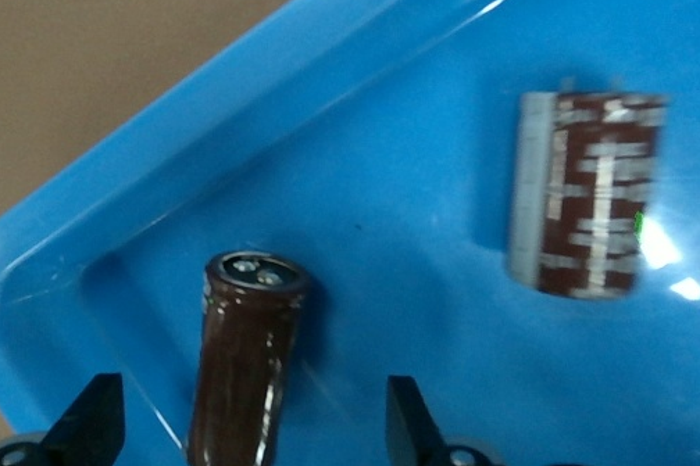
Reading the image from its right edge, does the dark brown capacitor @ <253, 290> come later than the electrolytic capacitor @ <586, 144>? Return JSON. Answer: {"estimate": "yes"}
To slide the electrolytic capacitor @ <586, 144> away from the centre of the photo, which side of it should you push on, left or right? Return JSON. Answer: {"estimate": "left"}
